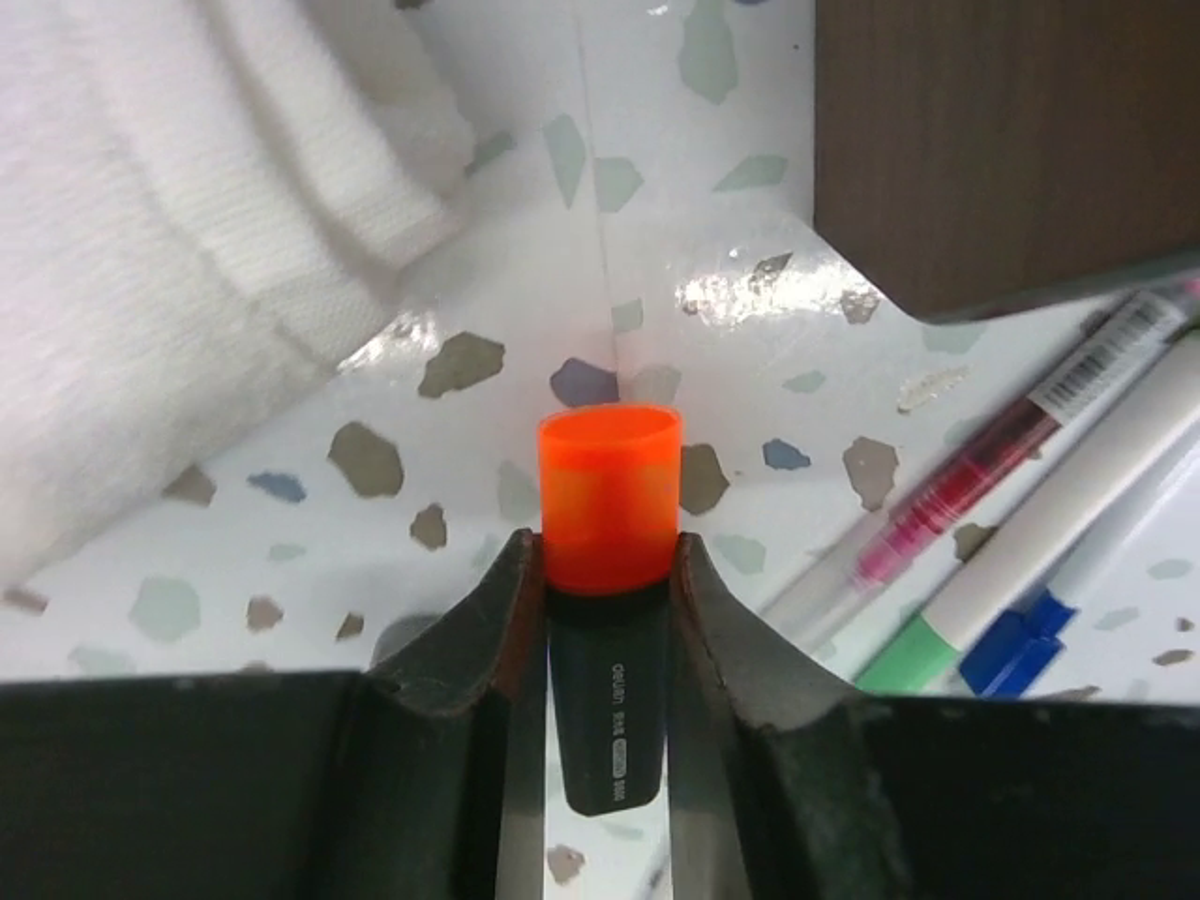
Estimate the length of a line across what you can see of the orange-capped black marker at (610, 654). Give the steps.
Real size ~ 7.8 cm
Opposite edges: (610, 405), (610, 810)
Size in the image = 810 - 405 = 405 px
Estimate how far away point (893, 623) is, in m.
0.19
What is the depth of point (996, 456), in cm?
16.0
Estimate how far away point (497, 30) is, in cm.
11.9
